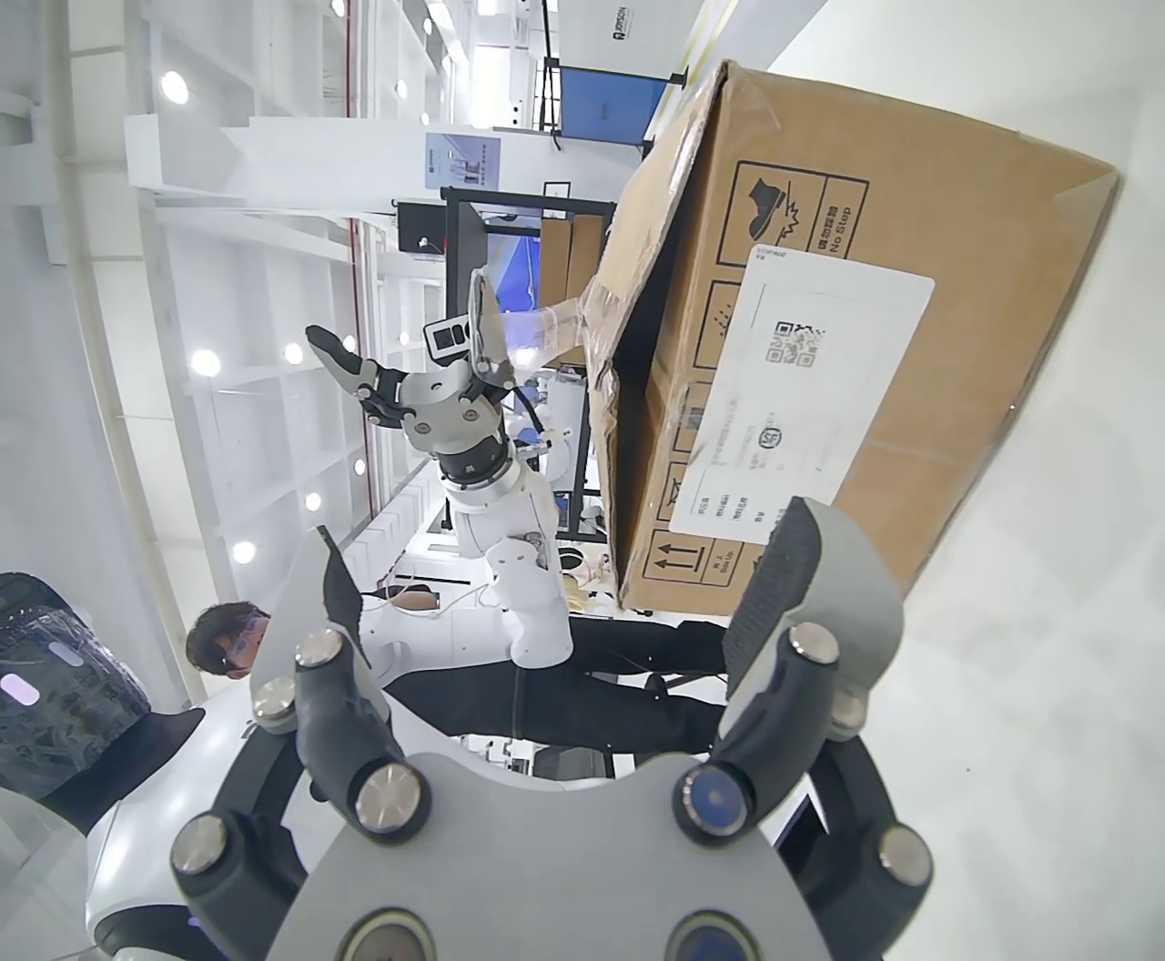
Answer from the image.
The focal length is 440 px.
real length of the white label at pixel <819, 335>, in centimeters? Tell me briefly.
Roughly 13.7 centimeters at its longest.
